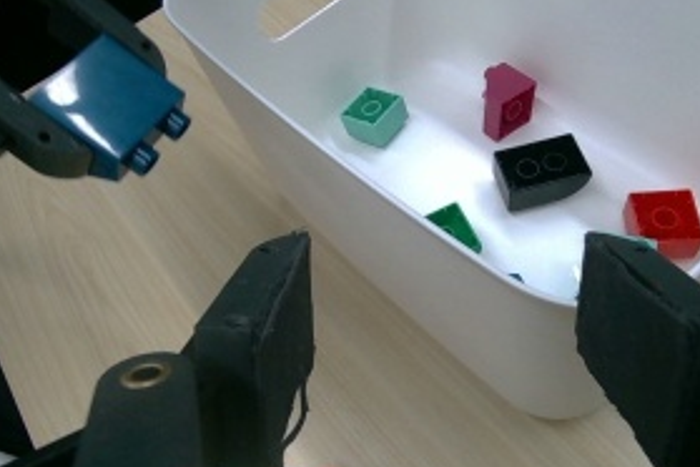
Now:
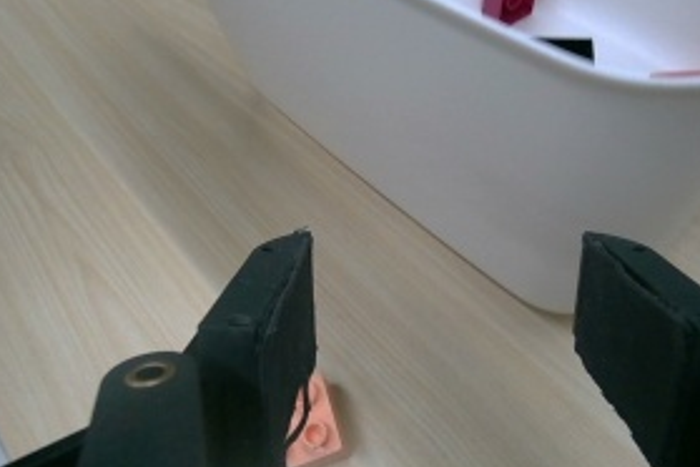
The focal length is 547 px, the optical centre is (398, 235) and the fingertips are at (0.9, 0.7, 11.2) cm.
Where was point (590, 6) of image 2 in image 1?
[585, 118]
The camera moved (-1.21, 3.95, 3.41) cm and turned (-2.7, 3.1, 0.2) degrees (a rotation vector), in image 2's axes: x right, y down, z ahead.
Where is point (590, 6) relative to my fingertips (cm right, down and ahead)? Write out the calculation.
In image 1: (585, 118)
Lens distortion: small
Corrected for the turn = (585, 118) rotated by (2.7, -3.1, -0.2) degrees = (554, 92)
Shift in y = 92 - 6 = 86 px
Pixels from centre = 92 - 235 = -143 px
Depth = (focal length × move down - pixels from centre × move ahead) / shift = (547 × 3.95 - (-143) × 3.41) / 86 = (2160.65 - (-487.63)) / 86 = 2648.28 / 86 = 30.8 cm
Right of the camera = (x - centre x) × depth / focal length = (590 - 398) × 30.8 / 547 = 10.8 cm
Down from the camera = (y - centre y) × depth / focal length = (6 - 235) × 30.8 / 547 = -12.9 cm
From the fingertips = (right, down, depth) - fingertips = (10.8, -12.9, 30.8) - (0.9, 0.7, 11.2) = (9.9, -13.6, 19.6) cm
Would the fingertips close on that exact spot? no
